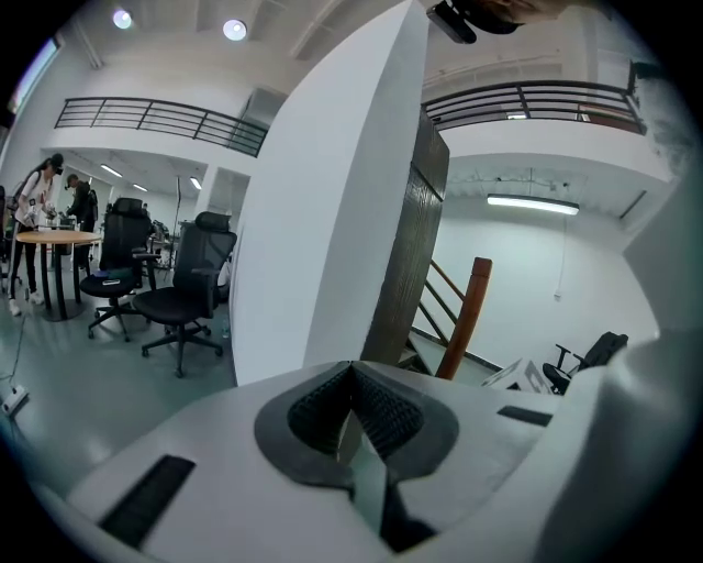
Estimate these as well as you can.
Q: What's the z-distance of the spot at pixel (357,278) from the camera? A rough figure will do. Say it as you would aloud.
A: Twenty-one centimetres
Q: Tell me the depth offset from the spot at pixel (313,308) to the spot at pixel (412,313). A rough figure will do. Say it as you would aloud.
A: Fourteen centimetres
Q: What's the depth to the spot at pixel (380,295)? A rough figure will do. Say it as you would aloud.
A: Twenty-five centimetres
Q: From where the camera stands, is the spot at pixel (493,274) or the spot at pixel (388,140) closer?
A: The spot at pixel (388,140)
